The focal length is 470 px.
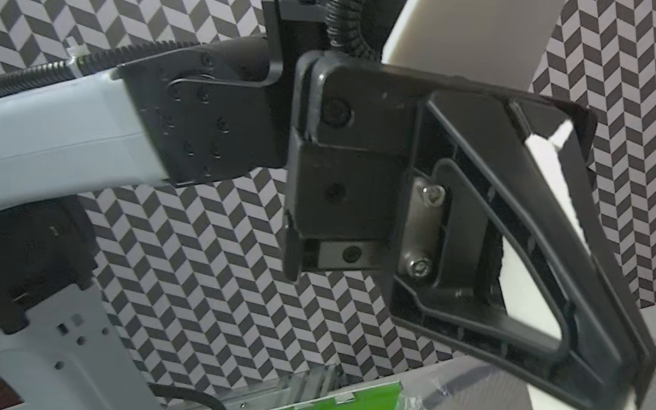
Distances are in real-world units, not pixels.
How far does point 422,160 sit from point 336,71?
3.0 cm

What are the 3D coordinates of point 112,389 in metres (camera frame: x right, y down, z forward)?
(-0.149, 0.127, 0.422)

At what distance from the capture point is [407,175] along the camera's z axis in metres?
0.130

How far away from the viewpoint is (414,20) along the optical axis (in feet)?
0.437

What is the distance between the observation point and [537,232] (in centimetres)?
9.1

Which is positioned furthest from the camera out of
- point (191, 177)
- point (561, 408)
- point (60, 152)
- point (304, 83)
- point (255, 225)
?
point (255, 225)

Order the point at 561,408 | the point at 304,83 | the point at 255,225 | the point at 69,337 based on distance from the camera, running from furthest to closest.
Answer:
the point at 255,225 > the point at 69,337 > the point at 304,83 > the point at 561,408

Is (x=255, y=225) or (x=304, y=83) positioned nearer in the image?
(x=304, y=83)

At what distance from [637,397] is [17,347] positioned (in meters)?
0.395

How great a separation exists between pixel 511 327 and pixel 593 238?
0.027m

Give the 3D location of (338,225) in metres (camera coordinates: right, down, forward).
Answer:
(0.005, 0.006, 0.141)

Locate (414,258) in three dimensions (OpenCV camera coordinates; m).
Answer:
(0.025, 0.014, 0.131)

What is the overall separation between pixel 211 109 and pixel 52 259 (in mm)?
205

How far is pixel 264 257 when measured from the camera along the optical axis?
0.736m

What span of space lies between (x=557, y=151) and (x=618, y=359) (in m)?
0.054

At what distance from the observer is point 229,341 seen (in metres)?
0.804

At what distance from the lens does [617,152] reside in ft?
1.906

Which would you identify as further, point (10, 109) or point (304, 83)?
point (10, 109)

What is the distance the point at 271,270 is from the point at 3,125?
474 mm

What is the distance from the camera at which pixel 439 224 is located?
128 millimetres

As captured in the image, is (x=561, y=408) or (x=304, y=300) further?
(x=304, y=300)

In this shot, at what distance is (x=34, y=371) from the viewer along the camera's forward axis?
0.394 meters

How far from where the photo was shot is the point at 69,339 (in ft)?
1.311
